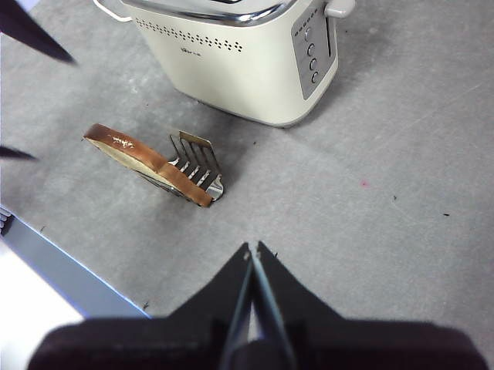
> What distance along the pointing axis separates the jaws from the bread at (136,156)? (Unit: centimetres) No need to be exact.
23 centimetres
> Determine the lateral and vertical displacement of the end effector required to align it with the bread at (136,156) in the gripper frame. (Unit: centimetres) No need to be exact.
12 centimetres left, 3 centimetres down
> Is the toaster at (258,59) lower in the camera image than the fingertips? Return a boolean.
false
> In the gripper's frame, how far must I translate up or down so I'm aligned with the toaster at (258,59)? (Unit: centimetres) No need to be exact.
6 centimetres up
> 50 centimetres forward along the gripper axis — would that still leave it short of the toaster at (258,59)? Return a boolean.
false
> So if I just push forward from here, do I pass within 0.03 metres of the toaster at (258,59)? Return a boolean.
false
